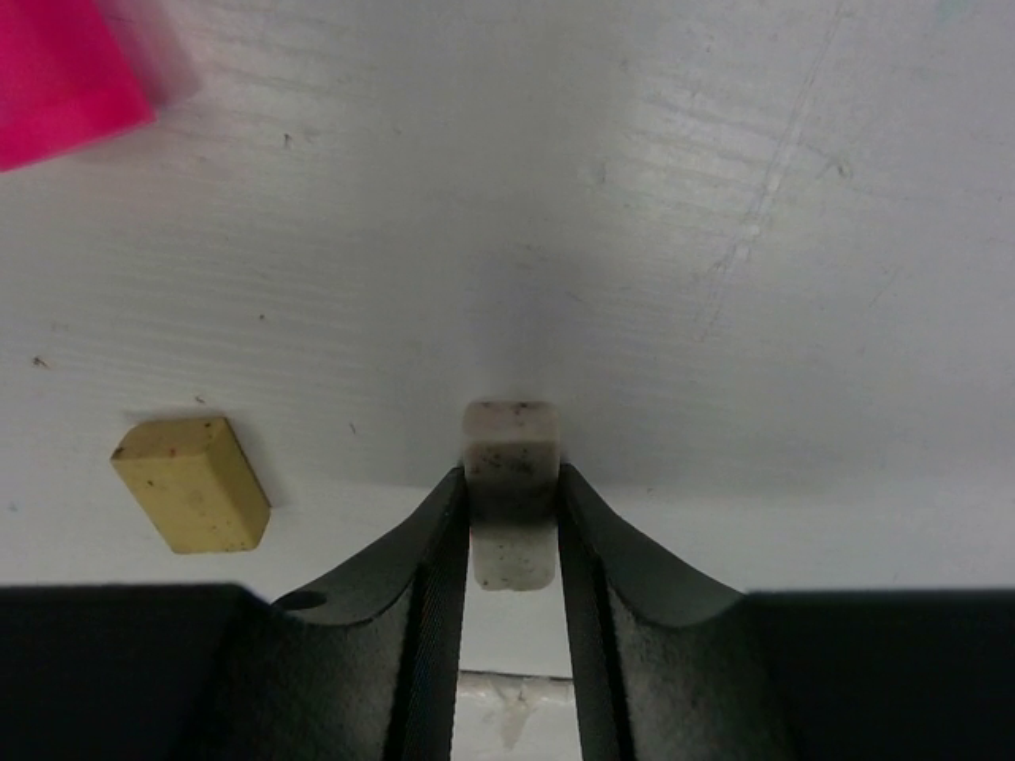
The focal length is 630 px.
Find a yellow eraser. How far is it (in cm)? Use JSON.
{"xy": [184, 468], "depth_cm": 13.2}
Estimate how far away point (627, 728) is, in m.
0.062
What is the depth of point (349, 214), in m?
0.109
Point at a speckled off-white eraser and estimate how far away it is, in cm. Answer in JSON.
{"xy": [509, 436], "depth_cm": 12.9}
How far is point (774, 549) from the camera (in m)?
0.169
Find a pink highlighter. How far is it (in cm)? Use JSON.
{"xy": [72, 94], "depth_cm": 8.3}
